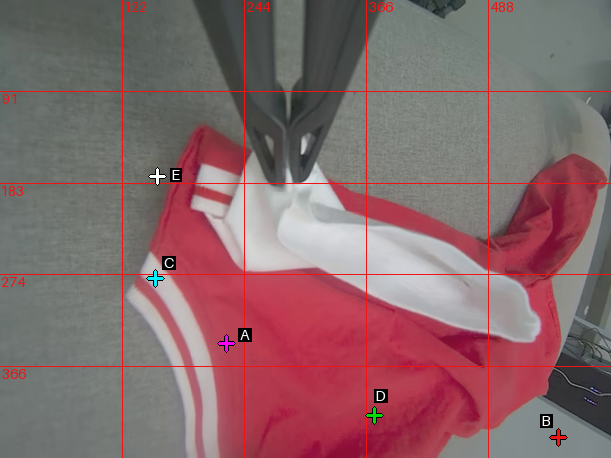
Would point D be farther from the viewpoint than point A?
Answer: yes
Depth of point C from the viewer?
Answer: around 0.105 meters
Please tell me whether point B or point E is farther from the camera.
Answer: point B
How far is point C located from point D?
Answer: around 0.144 meters
